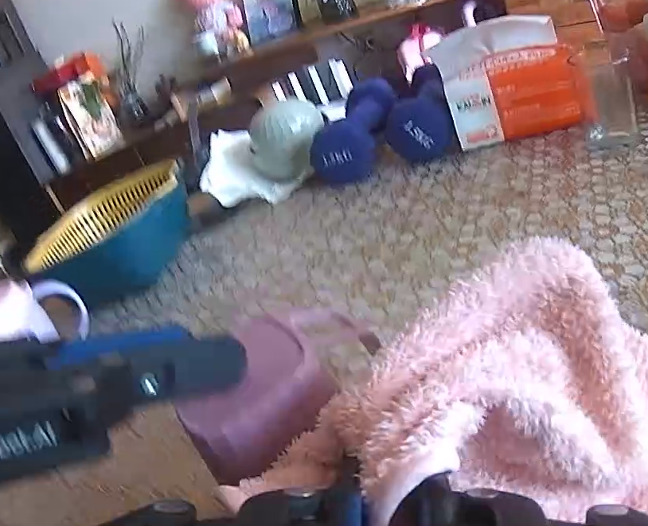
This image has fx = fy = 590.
What's the as-the-crow-flies distance from the fluffy pink towel at (531, 373) to the point at (120, 65) (centimeters)? Roughly is fine. Return JSON.

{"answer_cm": 262}

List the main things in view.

Pink cloth, mauve container, blue dumbbells, teal basin, yellow basket, orange and white package, shelves

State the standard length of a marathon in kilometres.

About 42.2 kilometres

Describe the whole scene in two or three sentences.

A fluffy pink cloth is bunched up in the foreground on a patterned surface, next to a mauve container and dark gripper parts. Further back are a teal basin with a yellow basket, a pale green rounded object on a white cloth, blue dumbbells and an orange and white package. Behind them, shelves hold assorted items against a pale wall.

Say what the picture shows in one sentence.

A tilted view from a gripper shows a pink fluffy cloth and various household items on a patterned surface, with cluttered shelves behind.

Between the fluffy pink towel at (531, 373) and the point at (120, 65), which is nearer the lens? Return JSON.

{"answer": "fluffy pink towel at (531, 373)"}

So how far away from us is the point at (550, 450) in this picture (centimeters)? Roughly is fine. Return JSON.

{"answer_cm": 12}

